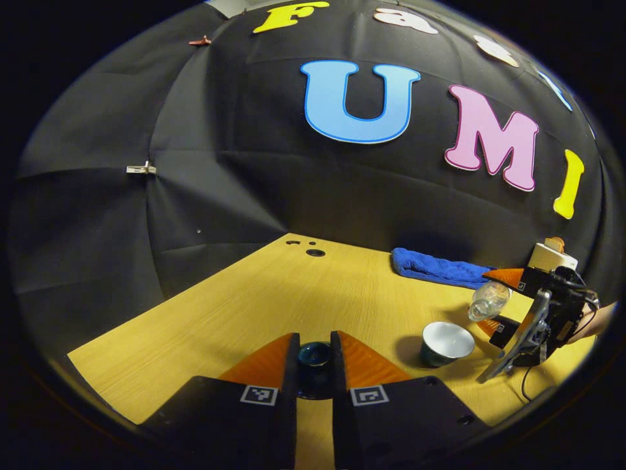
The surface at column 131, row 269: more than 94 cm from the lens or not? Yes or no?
No.
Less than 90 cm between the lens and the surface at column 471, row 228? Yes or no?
Yes.
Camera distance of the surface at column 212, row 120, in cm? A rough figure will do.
Approx. 55 cm.
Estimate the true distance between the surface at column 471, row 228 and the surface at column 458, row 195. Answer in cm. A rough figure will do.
Approx. 14 cm.
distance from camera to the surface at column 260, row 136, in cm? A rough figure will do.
Approx. 58 cm.
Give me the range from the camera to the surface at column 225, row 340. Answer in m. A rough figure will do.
Approx. 0.23 m.
